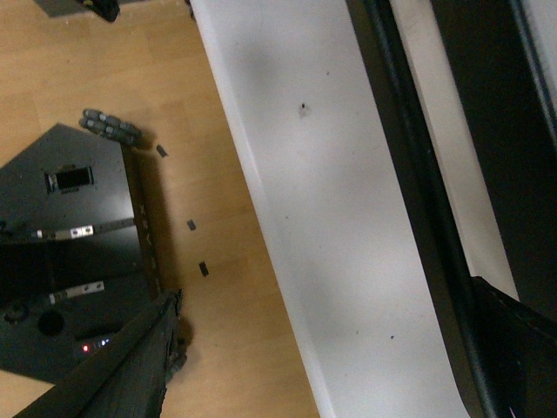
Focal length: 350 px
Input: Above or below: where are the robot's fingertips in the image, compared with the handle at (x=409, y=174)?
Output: below
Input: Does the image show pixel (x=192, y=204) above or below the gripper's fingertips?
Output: above
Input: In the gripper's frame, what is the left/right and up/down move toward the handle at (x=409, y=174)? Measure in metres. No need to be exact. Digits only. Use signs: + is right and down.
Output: (0.03, -0.03)
